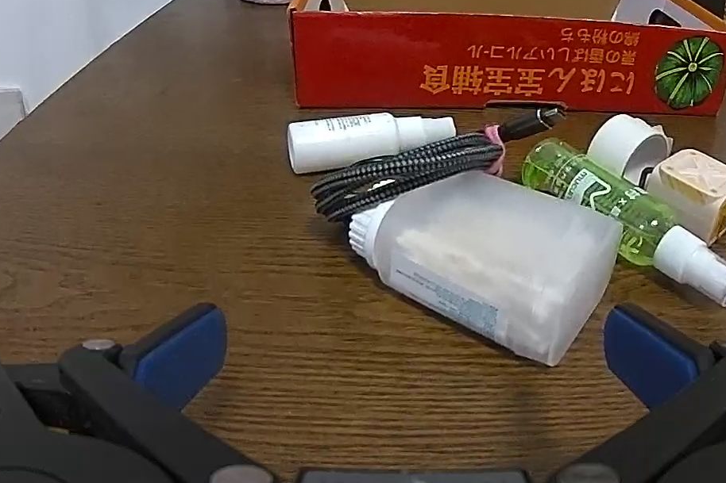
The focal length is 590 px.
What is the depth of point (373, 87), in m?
0.405
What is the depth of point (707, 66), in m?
0.406
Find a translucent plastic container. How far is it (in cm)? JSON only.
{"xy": [515, 264], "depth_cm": 21.1}
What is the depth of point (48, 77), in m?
0.825
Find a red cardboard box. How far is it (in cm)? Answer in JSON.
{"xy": [382, 32], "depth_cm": 38.2}
